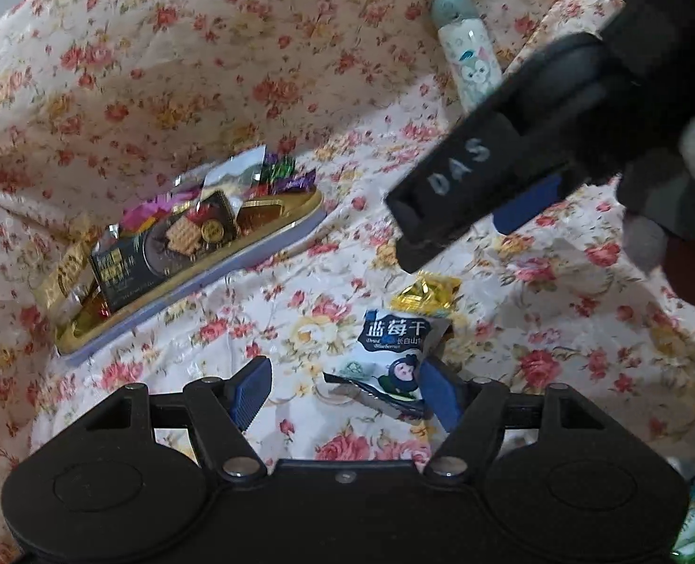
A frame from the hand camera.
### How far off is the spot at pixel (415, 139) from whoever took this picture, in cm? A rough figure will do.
43cm.

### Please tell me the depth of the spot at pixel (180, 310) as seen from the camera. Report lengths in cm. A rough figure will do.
26cm.

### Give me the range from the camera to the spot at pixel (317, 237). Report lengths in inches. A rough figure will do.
12in.

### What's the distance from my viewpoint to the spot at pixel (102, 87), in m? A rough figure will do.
0.26m.

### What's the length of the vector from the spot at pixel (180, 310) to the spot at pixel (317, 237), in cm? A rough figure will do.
13cm.

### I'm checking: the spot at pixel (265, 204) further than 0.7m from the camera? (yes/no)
No.

